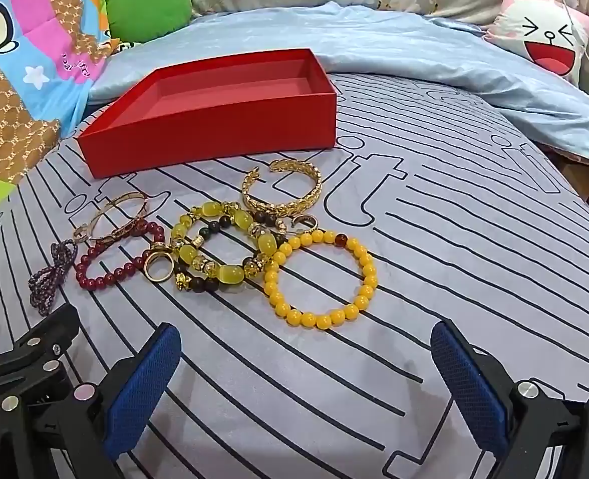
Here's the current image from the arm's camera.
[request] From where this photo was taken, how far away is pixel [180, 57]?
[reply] about 485 mm
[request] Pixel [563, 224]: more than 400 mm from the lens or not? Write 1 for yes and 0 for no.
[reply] 0
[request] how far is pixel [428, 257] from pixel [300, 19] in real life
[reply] about 938 mm
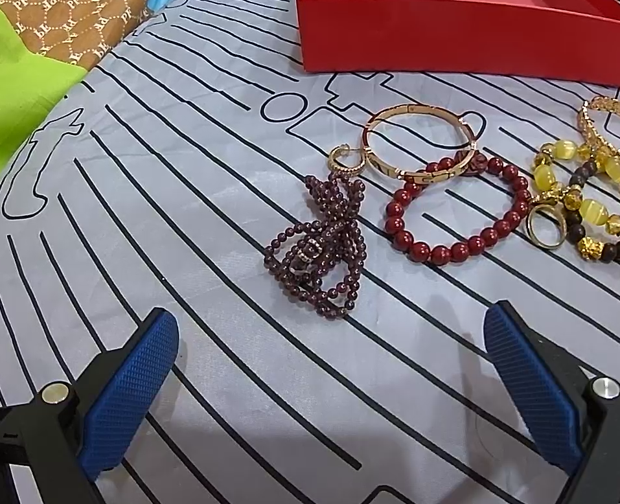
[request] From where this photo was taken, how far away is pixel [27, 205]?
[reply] about 181 mm
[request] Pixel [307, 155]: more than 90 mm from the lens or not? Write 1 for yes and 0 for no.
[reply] 1
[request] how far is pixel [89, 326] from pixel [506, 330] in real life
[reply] about 148 mm
